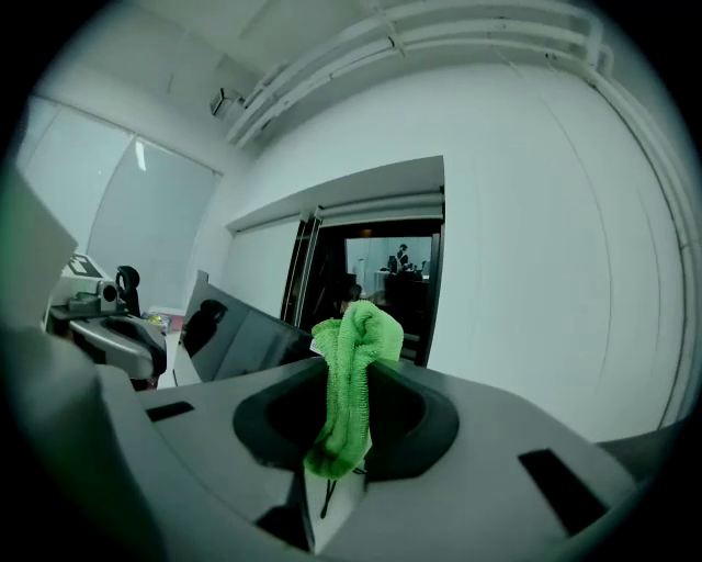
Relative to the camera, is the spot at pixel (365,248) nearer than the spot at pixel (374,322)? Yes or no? no
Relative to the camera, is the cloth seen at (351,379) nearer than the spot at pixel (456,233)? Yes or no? yes
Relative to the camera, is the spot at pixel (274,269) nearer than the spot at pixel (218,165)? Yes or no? yes
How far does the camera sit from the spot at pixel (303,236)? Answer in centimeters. 106.9
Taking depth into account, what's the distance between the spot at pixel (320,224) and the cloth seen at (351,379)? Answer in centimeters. 100.5
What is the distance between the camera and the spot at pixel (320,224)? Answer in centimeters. 99.8
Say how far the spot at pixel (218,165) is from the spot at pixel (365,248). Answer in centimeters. 208.8
